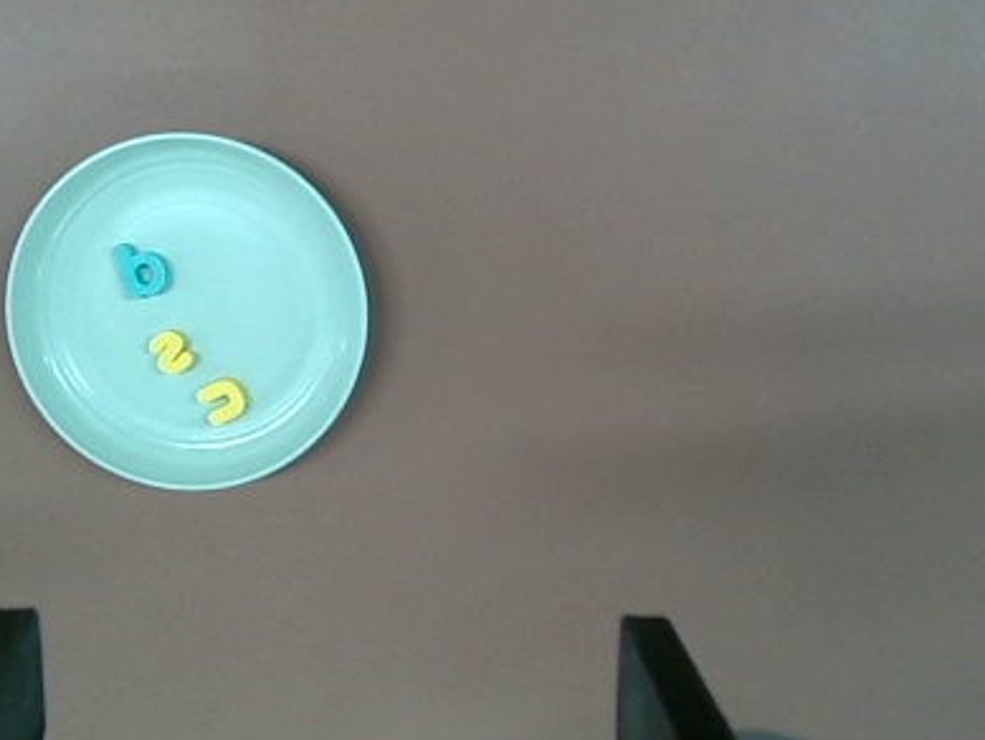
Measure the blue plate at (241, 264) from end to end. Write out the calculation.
Physical size ≈ 19.7 cm
Edge pixels: (6, 311), (365, 311)
Size in pixels = 365 − 6 = 359 px
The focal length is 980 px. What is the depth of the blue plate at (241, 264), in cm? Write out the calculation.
Distance from the camera = focal length × physical size / size in pixels = 980 × 19.7 / 359 = 53.8 cm
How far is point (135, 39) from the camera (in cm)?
53.9
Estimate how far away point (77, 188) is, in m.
0.530
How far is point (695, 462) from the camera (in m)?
0.575
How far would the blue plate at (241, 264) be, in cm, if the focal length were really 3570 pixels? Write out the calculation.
Distance from the camera = focal length × physical size / size in pixels = 3570 × 19.7 / 359 = 195.9 cm
